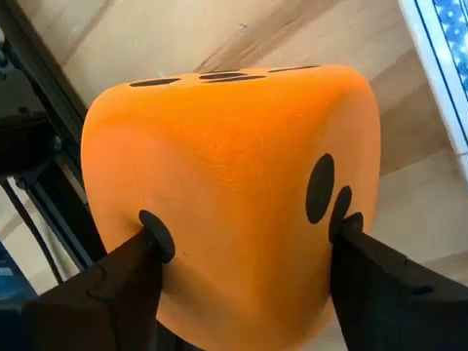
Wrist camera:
### whats the distance gripper tips -> the orange dotted die at (227, 184)
a: 46 millimetres
b: 84 millimetres
a

